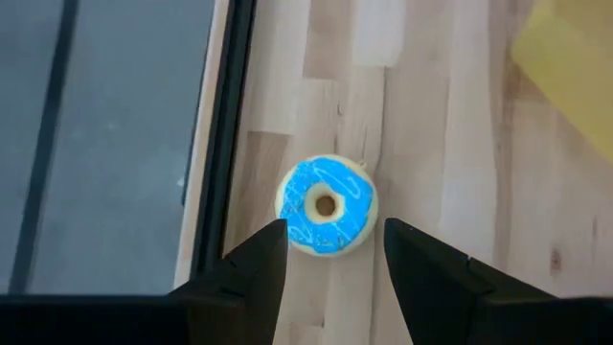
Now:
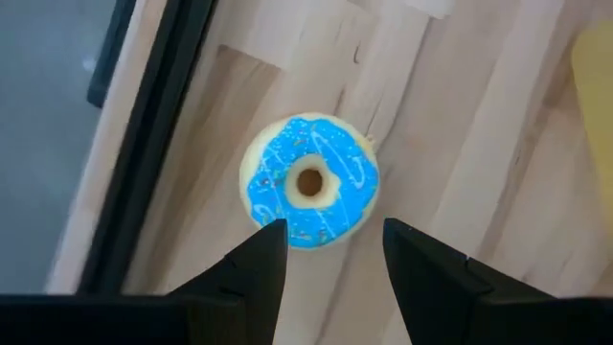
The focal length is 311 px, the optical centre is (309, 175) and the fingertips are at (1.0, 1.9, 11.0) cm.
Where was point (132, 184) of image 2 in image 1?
[208, 235]
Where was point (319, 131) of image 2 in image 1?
[319, 166]
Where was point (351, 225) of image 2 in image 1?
[361, 228]
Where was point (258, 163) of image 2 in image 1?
[283, 198]
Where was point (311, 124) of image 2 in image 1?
[312, 162]
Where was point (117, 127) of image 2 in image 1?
[195, 204]
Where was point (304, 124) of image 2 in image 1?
[307, 164]
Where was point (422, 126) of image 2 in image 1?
[405, 143]
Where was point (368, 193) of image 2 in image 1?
[366, 200]
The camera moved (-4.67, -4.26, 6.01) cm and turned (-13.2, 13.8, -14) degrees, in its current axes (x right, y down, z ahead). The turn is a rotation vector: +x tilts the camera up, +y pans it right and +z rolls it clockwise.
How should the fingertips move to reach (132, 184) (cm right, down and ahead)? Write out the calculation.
In image 1: (208, 235)
Lens distortion: small
Without the rotation = (208, 235) rotated by (13.2, -13.8, 14) degrees = (114, 127)
Shift in y = 127 - 184 = -57 px
Pixels from centre = 127 - 175 = -48 px
Depth = (focal length * move down - pixels from centre * move ahead) / shift = (311 * (-4.26) - (-48) * 6.01) / (-57) = (-1324.86 - (-288.48)) / (-57) = -1036.38 / (-57) = 18.2 cm
Right of the camera = (x - centre x) * depth / focal length = (132 - 309) * 18.2 / 311 = -10.4 cm
Down from the camera = (y - centre y) * depth / focal length = (184 - 175) * 18.2 / 311 = 0.5 cm
From the fingertips = (right, down, depth) - fingertips = (-10.4, 0.5, 18.2) - (1.0, 1.9, 11.0) = (-11.4, -1.4, 7.2) cm
Would closing now pinch that exact spot? no
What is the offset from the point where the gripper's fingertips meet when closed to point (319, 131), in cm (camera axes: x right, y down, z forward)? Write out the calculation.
In image 1: (319, 166)
Lens distortion: small
Without the rotation = (319, 166) rotated by (13.2, -13.8, 14) degrees = (254, 85)
Shift in x = 254 - 319 = -65 px
Pixels from centre = 254 - 309 = -55 px
Depth = (focal length * move right - pixels from centre * move ahead) / shift = (311 * (-4.67) - (-55) * 6.01) / (-65) = (-1452.37 - (-330.55)) / (-65) = -1121.82 / (-65) = 17.3 cm
Right of the camera = (x - centre x) * depth / focal length = (319 - 309) * 17.3 / 311 = 0.6 cm
Down from the camera = (y - centre y) * depth / focal length = (131 - 175) * 17.3 / 311 = -2.4 cm
From the fingertips = (right, down, depth) - fingertips = (0.6, -2.4, 17.3) - (1.0, 1.9, 11.0) = (-0.4, -4.3, 6.3) cm
Would closing now pinch that exact spot? no
